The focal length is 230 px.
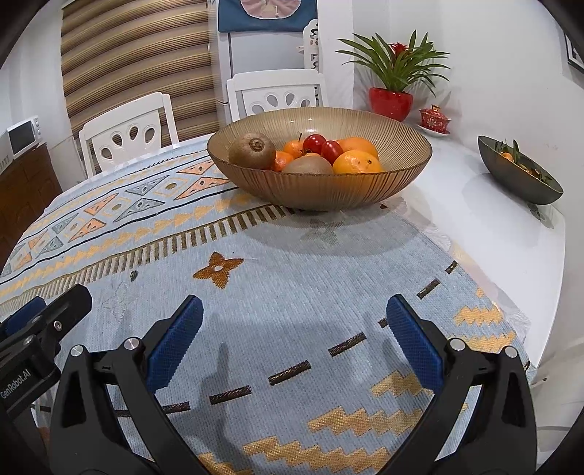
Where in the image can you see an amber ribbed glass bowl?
[321,183]

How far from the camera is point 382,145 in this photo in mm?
302

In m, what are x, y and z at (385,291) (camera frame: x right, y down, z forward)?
(0.072, 0.043, 0.158)

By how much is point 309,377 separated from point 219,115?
5.396 ft

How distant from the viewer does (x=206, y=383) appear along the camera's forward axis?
111mm

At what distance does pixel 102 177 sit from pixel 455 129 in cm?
105.8

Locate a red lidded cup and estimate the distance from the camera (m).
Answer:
(434, 119), 0.511 m

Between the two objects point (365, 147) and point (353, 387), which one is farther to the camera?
point (365, 147)

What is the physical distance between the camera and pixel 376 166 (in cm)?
20.8

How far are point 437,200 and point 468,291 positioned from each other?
0.575 feet

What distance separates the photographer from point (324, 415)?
9.5 centimetres

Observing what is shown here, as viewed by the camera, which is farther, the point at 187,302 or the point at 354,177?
the point at 354,177

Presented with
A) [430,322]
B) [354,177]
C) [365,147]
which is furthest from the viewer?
[365,147]

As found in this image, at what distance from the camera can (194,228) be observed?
0.23 metres

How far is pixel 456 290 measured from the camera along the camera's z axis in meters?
0.15

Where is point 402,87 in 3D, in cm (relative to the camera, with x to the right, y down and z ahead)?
(35.7, -47.3, 54.9)

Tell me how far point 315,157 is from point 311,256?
0.10 meters

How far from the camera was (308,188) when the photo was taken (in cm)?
16.9

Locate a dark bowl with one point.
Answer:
(522,183)

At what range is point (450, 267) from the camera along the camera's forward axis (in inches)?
6.48

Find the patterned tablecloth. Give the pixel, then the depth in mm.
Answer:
[292, 278], 174 mm

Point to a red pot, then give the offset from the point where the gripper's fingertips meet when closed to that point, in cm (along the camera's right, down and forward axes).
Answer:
(390,99), offset (30.9, -46.2, 44.0)
